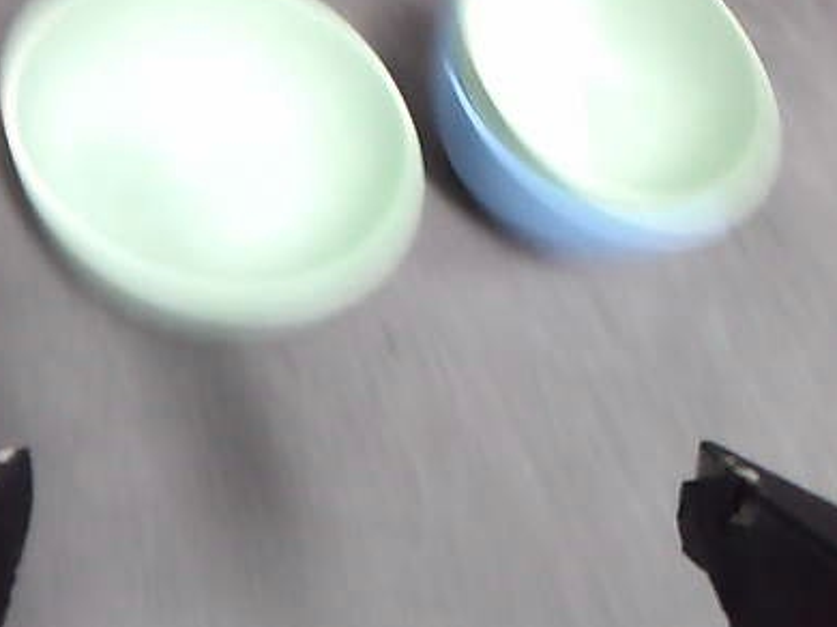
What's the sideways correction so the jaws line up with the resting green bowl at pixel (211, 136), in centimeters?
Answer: Left by 5.8 cm.
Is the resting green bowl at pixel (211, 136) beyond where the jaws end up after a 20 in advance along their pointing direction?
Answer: No.
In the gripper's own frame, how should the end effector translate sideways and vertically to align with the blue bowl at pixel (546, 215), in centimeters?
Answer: Right by 6.9 cm, down by 3.3 cm.
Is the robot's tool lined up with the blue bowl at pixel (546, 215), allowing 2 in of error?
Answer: No.
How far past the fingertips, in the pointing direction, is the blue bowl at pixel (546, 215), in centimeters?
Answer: 23.8 cm.
